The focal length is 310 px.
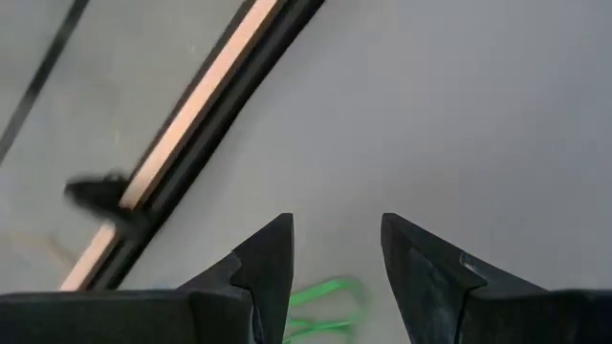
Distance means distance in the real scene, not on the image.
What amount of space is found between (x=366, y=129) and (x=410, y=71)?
4.8cm

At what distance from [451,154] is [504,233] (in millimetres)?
60

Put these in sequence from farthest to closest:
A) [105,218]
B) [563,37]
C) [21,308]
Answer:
1. [105,218]
2. [563,37]
3. [21,308]

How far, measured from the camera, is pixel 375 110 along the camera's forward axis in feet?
0.696

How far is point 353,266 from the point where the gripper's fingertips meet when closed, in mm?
119

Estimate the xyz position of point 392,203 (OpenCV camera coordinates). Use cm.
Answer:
(5.7, 1.9, 21.1)

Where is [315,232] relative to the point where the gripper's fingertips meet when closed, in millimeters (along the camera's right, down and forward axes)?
(-6, 23, 115)

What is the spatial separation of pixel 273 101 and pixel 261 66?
1.03 inches

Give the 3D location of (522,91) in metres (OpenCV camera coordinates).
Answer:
(0.133, -0.052, 0.190)

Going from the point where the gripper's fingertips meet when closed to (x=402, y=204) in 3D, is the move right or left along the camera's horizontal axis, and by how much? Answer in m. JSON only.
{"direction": "right", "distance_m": 0.053}

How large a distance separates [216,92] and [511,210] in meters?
0.216

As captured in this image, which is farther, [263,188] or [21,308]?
[263,188]

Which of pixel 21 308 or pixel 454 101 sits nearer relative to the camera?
pixel 21 308

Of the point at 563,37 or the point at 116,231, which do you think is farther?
the point at 116,231

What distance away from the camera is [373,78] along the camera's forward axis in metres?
0.212

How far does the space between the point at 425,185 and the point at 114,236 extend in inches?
9.55

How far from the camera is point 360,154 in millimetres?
215

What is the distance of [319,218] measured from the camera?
0.733ft

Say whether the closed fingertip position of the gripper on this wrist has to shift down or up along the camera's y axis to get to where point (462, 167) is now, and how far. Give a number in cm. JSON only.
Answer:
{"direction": "up", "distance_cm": 2.4}

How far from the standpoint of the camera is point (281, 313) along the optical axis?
8.4 centimetres

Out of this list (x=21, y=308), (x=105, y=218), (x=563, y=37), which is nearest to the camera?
(x=21, y=308)

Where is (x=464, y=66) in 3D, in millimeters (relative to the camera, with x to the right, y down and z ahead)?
(100, -70, 198)

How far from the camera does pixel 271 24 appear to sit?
219 mm

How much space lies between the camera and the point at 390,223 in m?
0.096

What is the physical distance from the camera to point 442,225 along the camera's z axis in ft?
0.667

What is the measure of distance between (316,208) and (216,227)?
83mm

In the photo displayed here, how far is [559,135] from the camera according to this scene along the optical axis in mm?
186
